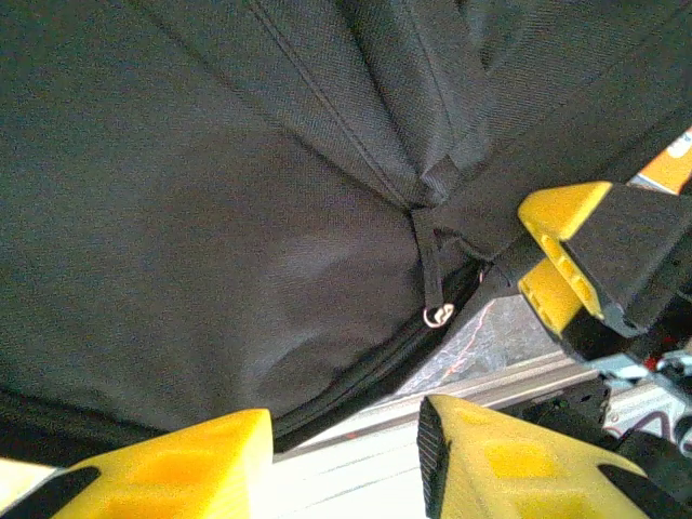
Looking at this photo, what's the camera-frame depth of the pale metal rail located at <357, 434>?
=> about 35.8 centimetres
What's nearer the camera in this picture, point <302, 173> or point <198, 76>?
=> point <198, 76>
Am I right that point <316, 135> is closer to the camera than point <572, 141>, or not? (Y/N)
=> Y
